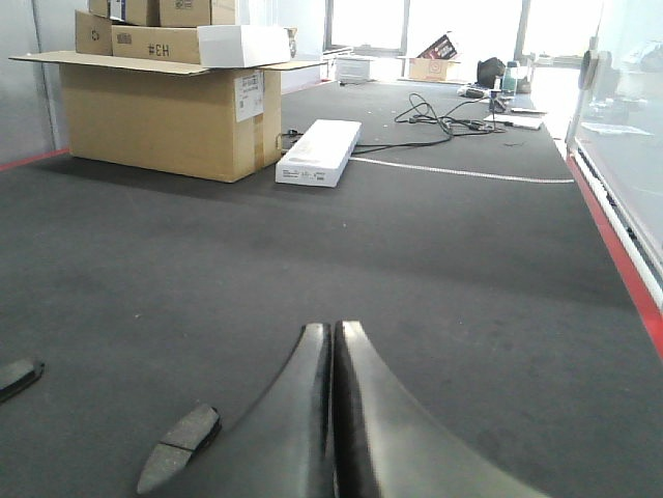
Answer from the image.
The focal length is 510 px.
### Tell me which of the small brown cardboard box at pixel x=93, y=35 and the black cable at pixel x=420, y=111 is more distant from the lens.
black cable

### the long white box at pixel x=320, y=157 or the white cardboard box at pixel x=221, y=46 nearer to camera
white cardboard box

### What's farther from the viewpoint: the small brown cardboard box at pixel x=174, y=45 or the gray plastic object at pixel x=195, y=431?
small brown cardboard box

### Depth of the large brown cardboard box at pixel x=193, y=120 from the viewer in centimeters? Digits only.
111.8

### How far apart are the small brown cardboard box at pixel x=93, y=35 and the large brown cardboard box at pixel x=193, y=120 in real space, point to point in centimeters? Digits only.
33.4

